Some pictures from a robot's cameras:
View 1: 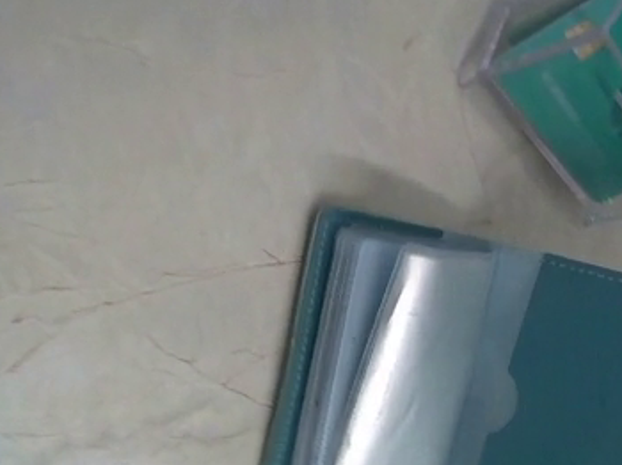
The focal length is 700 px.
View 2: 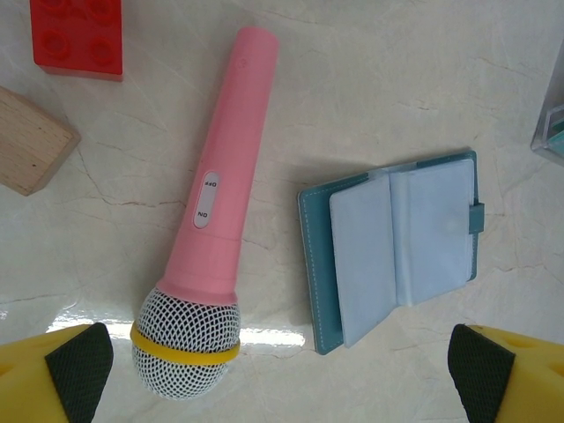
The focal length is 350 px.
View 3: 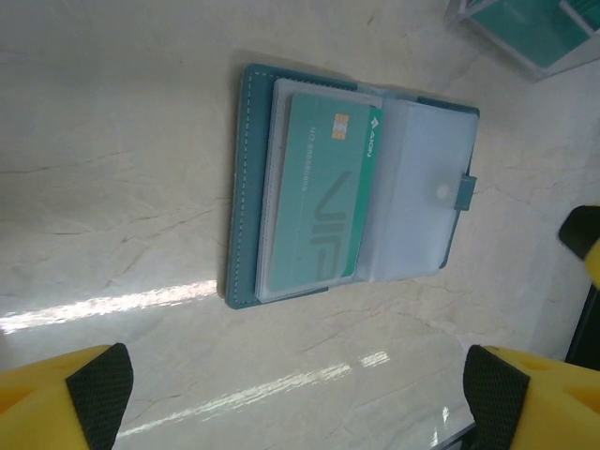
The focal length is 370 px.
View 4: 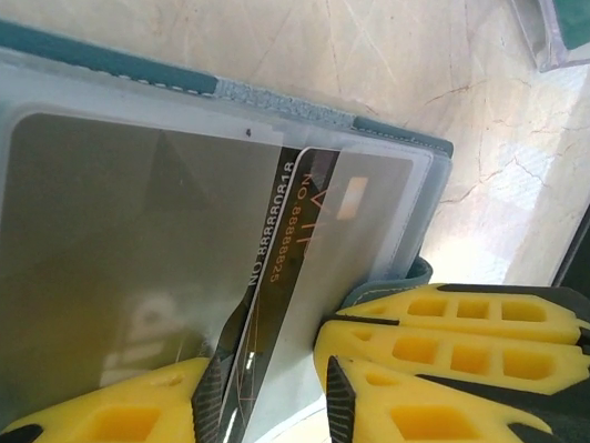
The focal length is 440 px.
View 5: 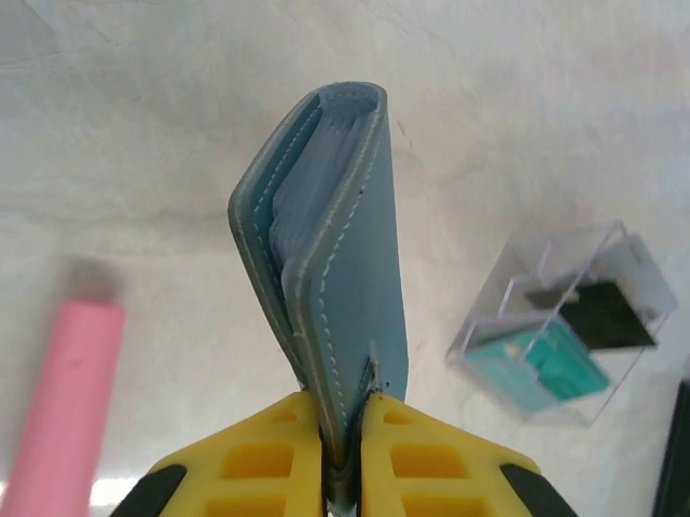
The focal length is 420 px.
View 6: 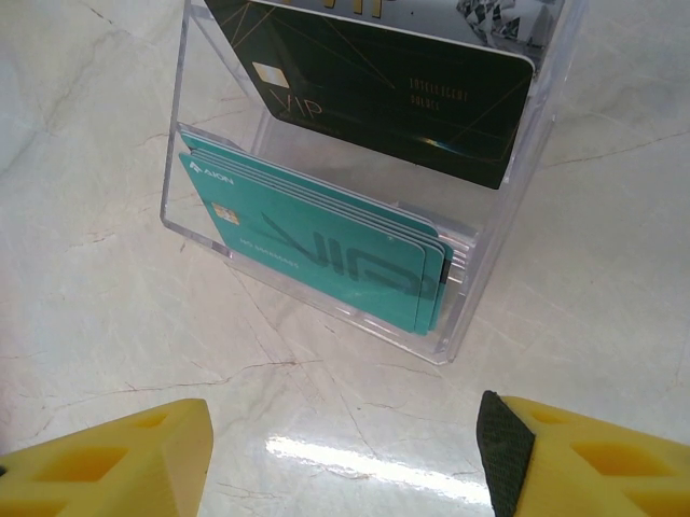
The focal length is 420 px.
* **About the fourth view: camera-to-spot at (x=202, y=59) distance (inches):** 3
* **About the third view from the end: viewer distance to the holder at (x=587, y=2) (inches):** 6
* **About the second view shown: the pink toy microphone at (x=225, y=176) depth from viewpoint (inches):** 6
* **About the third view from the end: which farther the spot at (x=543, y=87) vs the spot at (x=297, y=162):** spot at (x=543, y=87)
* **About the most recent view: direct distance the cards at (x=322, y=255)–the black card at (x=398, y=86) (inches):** 2
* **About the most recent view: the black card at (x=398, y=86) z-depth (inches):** 4
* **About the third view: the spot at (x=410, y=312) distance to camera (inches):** 10
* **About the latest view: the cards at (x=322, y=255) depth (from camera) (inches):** 5
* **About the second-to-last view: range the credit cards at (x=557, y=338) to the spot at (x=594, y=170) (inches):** 7
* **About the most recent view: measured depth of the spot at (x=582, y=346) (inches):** 5
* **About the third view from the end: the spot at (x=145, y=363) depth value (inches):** 3
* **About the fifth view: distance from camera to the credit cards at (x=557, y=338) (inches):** 10
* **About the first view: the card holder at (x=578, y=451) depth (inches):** 8
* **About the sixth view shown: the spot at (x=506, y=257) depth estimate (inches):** 6
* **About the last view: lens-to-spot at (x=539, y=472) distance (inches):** 3
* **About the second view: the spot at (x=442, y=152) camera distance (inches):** 10
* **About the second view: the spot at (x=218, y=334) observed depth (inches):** 6
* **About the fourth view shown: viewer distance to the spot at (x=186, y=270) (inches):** 3
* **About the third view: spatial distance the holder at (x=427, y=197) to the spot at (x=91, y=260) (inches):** 7
